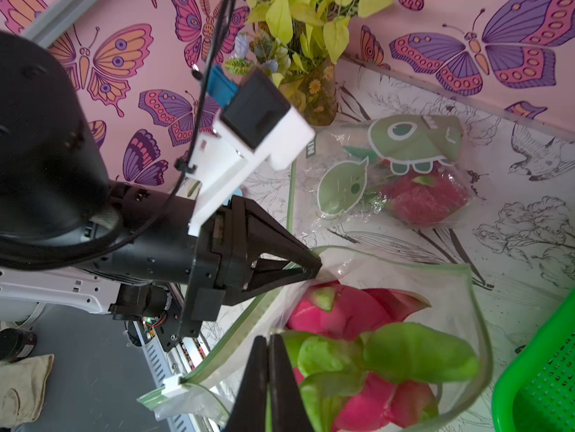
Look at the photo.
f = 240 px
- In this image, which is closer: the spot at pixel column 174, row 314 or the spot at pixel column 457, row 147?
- the spot at pixel column 457, row 147
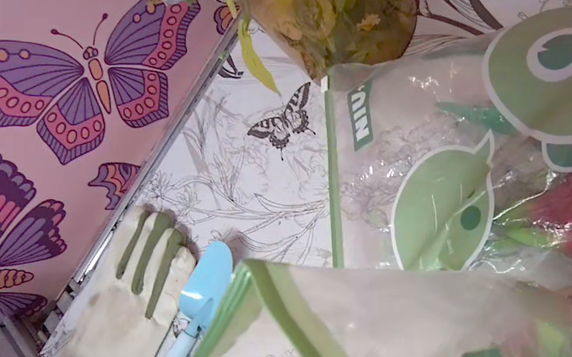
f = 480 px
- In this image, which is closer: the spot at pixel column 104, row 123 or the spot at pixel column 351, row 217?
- the spot at pixel column 351, row 217
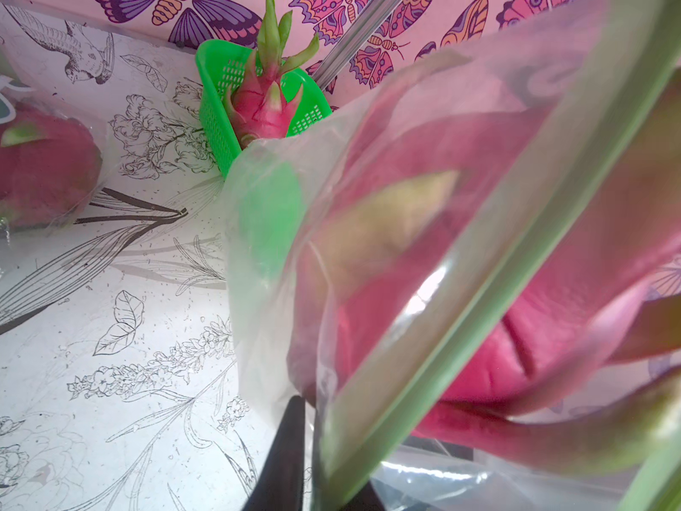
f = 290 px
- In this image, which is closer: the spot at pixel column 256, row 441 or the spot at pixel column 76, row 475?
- the spot at pixel column 76, row 475
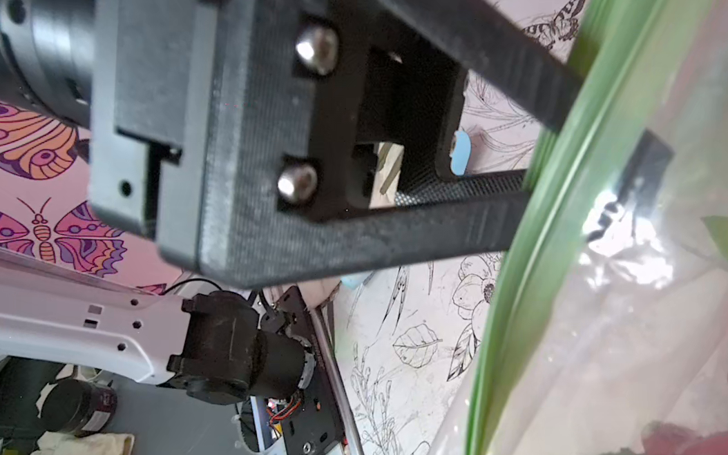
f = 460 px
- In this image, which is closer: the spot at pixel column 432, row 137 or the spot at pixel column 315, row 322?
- the spot at pixel column 432, row 137
